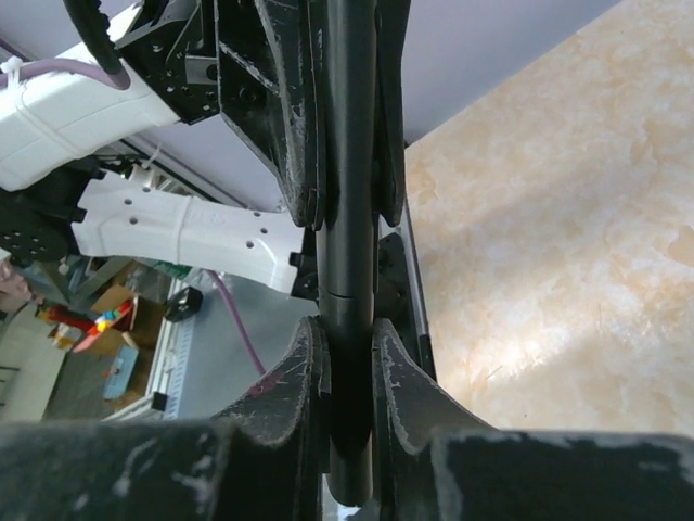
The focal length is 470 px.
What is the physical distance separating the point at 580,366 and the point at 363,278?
12.71 inches

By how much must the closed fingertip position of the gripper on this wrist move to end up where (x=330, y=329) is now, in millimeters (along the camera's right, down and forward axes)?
(-7, -4, -27)

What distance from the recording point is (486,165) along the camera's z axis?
0.55m

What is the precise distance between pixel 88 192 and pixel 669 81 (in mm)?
532

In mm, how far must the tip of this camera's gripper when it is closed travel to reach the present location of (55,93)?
274

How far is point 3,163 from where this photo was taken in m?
0.34

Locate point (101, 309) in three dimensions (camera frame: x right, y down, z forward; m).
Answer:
(-1.424, 0.287, 2.768)

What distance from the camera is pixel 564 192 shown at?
454 mm

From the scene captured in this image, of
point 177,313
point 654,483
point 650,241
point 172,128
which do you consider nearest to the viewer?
point 654,483

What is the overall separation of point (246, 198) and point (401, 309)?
15.51 inches

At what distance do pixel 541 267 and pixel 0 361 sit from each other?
458.2 centimetres

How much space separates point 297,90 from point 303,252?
1.043 ft

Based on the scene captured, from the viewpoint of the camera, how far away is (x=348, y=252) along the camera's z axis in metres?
0.12

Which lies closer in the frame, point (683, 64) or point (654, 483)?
point (654, 483)

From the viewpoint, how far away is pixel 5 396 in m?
3.77

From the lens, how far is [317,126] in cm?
11.3

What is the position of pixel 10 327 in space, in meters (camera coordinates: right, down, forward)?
(-2.808, 0.557, 3.991)

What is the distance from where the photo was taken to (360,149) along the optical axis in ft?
0.36

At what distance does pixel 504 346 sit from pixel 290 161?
14.24 inches

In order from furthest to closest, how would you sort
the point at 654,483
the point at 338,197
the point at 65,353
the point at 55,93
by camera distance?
the point at 65,353, the point at 55,93, the point at 338,197, the point at 654,483

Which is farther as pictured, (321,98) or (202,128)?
(202,128)

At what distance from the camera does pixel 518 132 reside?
0.53m

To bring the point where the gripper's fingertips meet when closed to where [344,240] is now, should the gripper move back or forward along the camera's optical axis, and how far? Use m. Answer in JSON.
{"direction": "back", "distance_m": 0.034}

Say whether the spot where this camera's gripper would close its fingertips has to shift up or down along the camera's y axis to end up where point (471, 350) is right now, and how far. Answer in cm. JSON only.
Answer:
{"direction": "down", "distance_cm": 6.5}

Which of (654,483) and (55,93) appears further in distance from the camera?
(55,93)

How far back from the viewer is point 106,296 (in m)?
2.80

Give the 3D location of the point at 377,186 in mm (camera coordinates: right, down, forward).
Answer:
(8, -19, 120)
